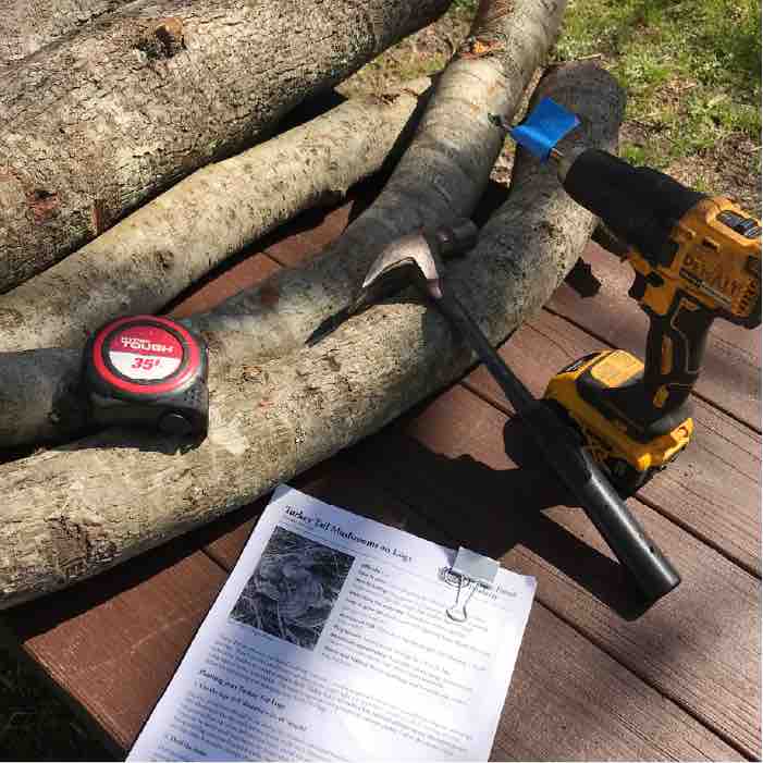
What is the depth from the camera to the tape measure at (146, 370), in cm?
60.6
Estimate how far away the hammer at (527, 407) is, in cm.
67.4
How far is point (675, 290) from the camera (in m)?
0.61
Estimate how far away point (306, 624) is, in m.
0.61
